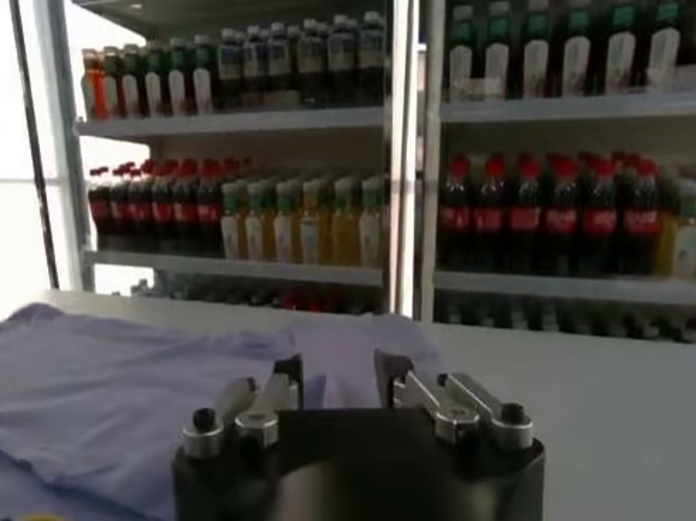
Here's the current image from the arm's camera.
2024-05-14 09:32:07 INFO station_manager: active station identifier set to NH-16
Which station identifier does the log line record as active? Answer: The log line records NH-16 as the active station identifier.
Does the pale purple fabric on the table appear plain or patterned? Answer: The pale purple fabric appears plain, with some creases and folds.
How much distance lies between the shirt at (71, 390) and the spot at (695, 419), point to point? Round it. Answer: 52 centimeters
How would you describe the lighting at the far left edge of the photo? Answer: The far left edge is very bright and looks overexposed.
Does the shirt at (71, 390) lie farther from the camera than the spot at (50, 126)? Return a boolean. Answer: false
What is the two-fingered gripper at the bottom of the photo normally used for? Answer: The gripper is normally used for grasping and holding objects.
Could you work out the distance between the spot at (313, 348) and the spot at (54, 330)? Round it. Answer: 32 centimeters
